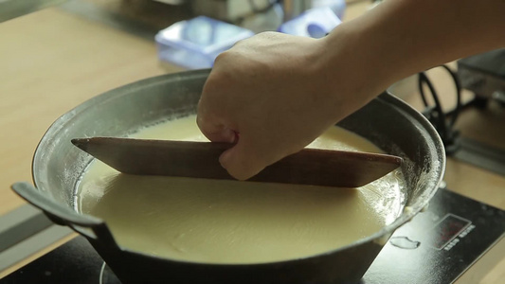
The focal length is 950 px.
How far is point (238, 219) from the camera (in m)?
0.844
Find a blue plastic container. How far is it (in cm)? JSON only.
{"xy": [197, 42], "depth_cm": 125.0}
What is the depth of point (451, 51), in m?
0.759
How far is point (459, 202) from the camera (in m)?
1.022
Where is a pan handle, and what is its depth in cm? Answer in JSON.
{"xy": [65, 215], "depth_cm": 69.1}
